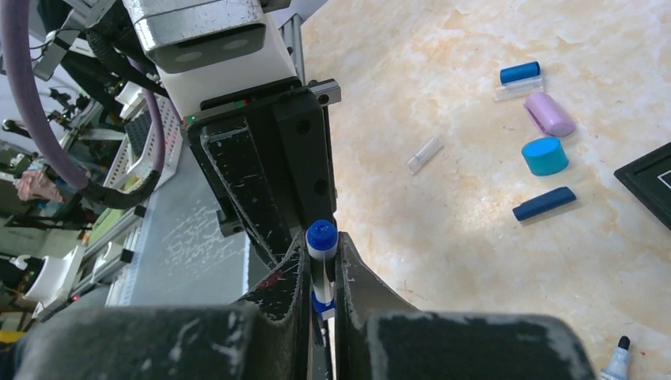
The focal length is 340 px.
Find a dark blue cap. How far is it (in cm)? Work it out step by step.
Pixel: (322, 233)
Edge pixels: (311, 246), (332, 225)
Apparent size = √((332 - 311)² + (246 - 225)²) = 30 px
Actual size ≈ 1.1 cm
Distance = focal length · actual size / apparent size = 340 · 1.1 / 30 = 12.5 cm
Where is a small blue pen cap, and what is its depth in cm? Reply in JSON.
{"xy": [546, 158], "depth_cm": 25.2}
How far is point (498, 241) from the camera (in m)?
0.272
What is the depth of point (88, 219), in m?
2.909
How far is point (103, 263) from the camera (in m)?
0.788
